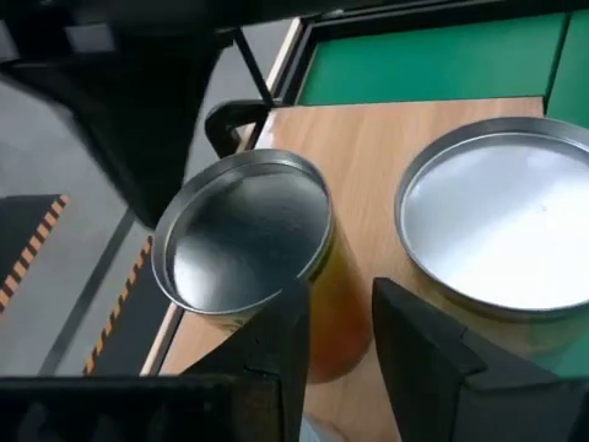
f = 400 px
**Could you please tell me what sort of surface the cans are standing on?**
A light wooden surface

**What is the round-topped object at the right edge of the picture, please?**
A metal can

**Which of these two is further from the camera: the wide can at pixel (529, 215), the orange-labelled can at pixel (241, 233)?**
It would be the orange-labelled can.

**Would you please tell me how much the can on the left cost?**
I can't tell its price from the photo.

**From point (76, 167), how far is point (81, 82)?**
That's roughly 2.155 metres.

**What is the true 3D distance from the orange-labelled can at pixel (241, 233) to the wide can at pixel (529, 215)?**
About 0.081 metres.

